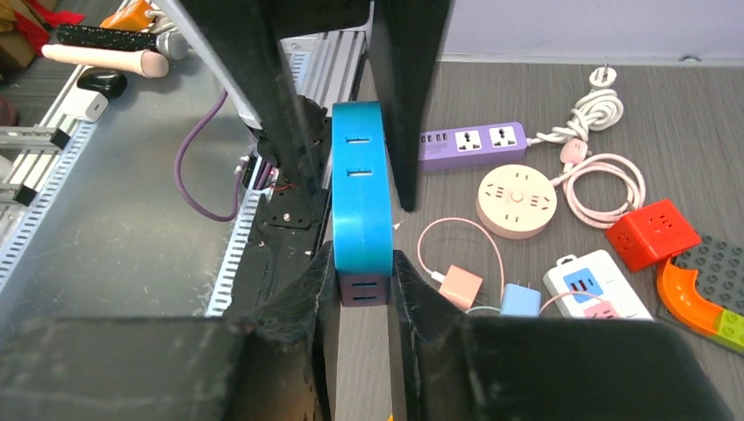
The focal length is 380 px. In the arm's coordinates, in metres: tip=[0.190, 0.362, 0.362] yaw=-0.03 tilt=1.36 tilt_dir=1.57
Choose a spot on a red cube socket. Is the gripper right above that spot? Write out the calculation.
Red cube socket: at (652, 234)
Going straight down, the gripper lands at: (366, 254)
Offset right in the image ≈ 0.294 m
Offset up in the image ≈ 0.124 m
Image right, in the arm's axes = (cos(yaw), sin(yaw)) = (cos(-0.03), sin(-0.03)) = (1.000, -0.030)
Image up, in the arm's axes = (-sin(yaw), cos(yaw)) = (0.030, 1.000)
Move = offset right × image right + offset up × image up = 0.294 × (1.000, -0.030) + 0.124 × (0.030, 1.000) = (0.298, 0.115) m
Target = tip + move = (0.190, 0.362) + (0.298, 0.115) = (0.488, 0.477) m
Length of the move = √(0.298² + 0.115²) = 0.319 m
Lined up (within 0.02 m)? 0.319 ≥ 0.02, so no
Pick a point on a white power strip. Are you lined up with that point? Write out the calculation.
White power strip: at (587, 274)
Going straight down, the gripper lands at: (366, 254)
Offset right in the image ≈ 0.226 m
Offset up in the image ≈ 0.089 m (measured in the arm's xy plane; from this camera angle, the point appears below the landing spot)
Image right, in the arm's axes = (cos(yaw), sin(yaw)) = (cos(-0.03), sin(-0.03)) = (1.000, -0.030)
Image up, in the arm's axes = (-sin(yaw), cos(yaw)) = (0.030, 1.000)
Move = offset right × image right + offset up × image up = 0.226 × (1.000, -0.030) + 0.089 × (0.030, 1.000) = (0.229, 0.082) m
Target = tip + move = (0.190, 0.362) + (0.229, 0.082) = (0.419, 0.444) m
Length of the move = √(0.229² + 0.082²) = 0.243 m
Lined up (within 0.02 m)? 0.243 ≥ 0.02, so no
